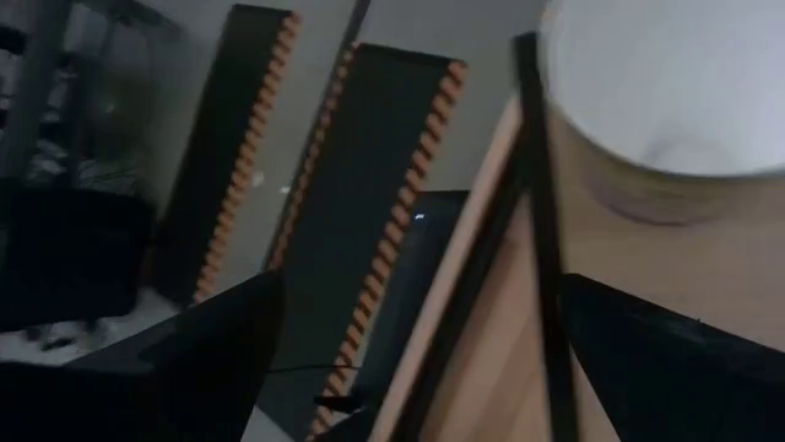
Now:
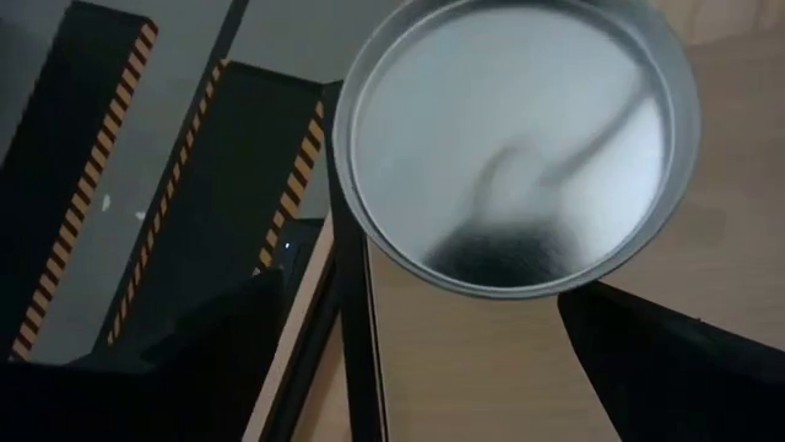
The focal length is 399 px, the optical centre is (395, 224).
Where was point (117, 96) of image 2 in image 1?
[265, 85]
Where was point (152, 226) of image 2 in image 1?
[294, 199]
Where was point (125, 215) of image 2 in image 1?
[273, 189]
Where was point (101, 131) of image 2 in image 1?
[252, 117]
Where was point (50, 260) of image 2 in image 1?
[217, 228]
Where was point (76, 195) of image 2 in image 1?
[234, 173]
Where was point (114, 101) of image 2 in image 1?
[263, 89]
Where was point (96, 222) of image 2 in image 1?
[250, 196]
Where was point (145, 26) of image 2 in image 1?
[287, 19]
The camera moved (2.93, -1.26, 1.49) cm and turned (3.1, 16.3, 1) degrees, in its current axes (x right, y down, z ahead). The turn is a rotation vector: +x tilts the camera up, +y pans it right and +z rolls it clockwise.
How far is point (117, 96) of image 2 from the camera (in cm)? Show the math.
In image 1: (265, 85)
Lens distortion: small
With the camera's turn undone = (265, 85) rotated by (-3.1, -16.3, -1) degrees = (124, 94)
Shift in x = 124 - 117 = 7 px, too small to triangulate
Depth ≈ 153.7 cm
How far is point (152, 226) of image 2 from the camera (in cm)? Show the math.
In image 1: (294, 199)
Lens distortion: small
With the camera's turn undone = (294, 199) rotated by (-3.1, -16.3, -1) degrees = (160, 222)
Shift in x = 160 - 152 = 8 px, too small to triangulate
Depth ≈ 141.0 cm
